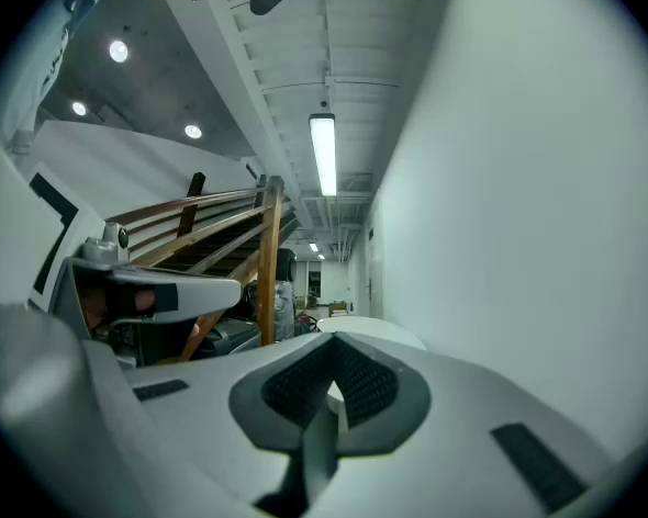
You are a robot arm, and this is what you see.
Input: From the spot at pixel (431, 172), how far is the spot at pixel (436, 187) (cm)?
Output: It comes to 9.0 cm.
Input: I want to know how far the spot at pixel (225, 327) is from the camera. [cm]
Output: Looks like 108.8 cm.
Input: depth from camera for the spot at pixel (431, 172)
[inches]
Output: Maybe 25.2 in.
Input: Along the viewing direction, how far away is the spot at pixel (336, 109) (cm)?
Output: The camera is 106.4 cm from the spot at pixel (336, 109).
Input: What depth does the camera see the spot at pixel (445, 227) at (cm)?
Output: It's roughly 58.2 cm from the lens.
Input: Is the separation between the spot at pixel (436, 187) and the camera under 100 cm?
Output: Yep
